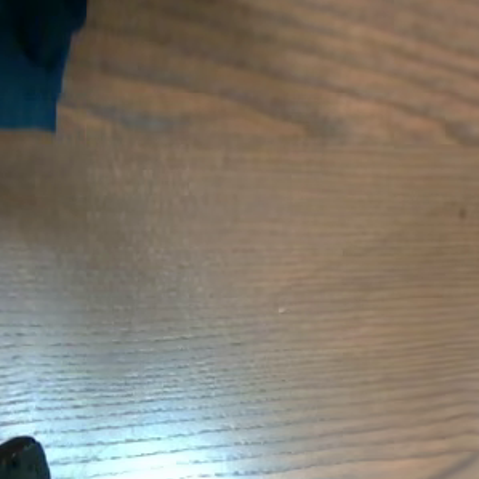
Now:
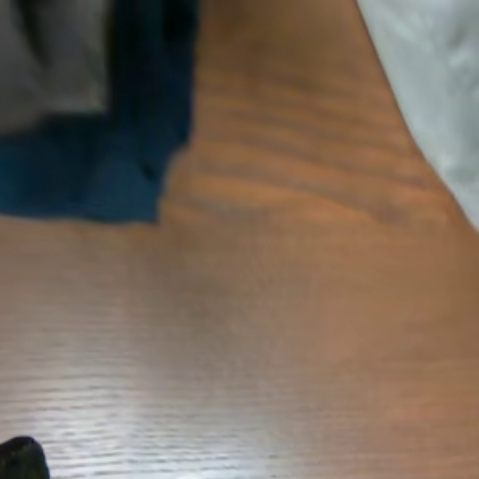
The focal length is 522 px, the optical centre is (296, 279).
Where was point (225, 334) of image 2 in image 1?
[143, 261]
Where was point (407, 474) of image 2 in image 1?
[351, 410]
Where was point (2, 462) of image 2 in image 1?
on the gripper
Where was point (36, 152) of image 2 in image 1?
out of view
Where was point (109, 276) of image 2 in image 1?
[0, 194]
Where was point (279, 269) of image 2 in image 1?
[203, 188]
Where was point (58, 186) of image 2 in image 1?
out of view
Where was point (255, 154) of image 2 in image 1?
[169, 54]
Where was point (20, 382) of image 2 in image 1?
out of view
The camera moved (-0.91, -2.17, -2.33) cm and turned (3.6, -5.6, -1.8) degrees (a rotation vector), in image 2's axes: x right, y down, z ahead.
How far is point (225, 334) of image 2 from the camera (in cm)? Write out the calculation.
Same point in image 1: (143, 261)
Lens distortion: small
With the camera's turn undone = (143, 261) rotated by (-3.6, 5.6, 1.8) degrees = (197, 290)
Parallax in y = 290 - 334 = -44 px
Pixels from centre = 290 - 279 = 11 px
Depth = (focal length * move down - pixels from centre * move ahead) / parallax = (522 * (-2.17) - 11 * (-2.33)) / (-44) = (-1132.74 - (-25.63)) / (-44) = -1107.11 / (-44) = 25.2 cm
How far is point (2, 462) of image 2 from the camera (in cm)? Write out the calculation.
Same point in image 1: it moves with the camera, so can't triangulate
Estimated depth: about 8.2 cm
